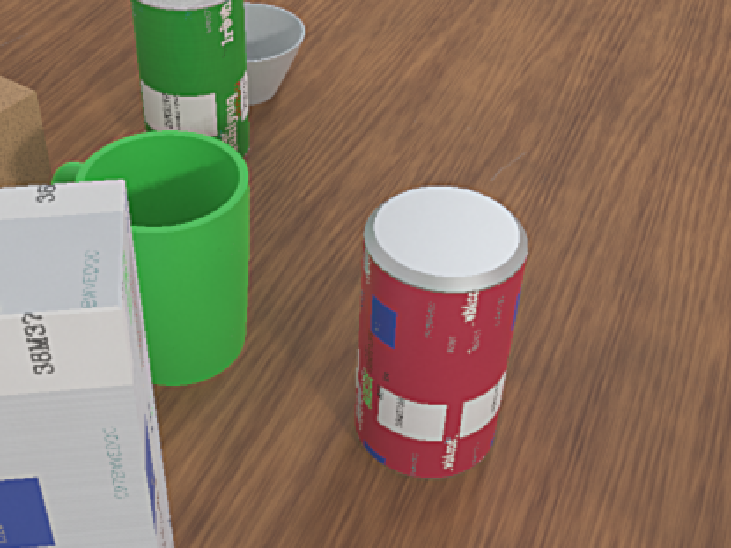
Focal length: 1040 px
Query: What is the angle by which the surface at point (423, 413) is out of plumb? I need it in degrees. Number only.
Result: 0
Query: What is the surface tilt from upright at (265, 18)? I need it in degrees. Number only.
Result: 21
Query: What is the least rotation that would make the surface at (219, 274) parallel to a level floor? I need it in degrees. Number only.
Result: 88
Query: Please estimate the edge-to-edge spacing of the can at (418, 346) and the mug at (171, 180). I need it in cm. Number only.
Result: 6
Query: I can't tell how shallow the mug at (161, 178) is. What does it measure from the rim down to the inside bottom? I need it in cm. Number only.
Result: 10
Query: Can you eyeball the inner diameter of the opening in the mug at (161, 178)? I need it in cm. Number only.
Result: 7
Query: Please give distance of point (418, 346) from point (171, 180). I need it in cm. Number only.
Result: 17
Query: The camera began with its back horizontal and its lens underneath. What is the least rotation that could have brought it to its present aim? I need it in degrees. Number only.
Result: 49
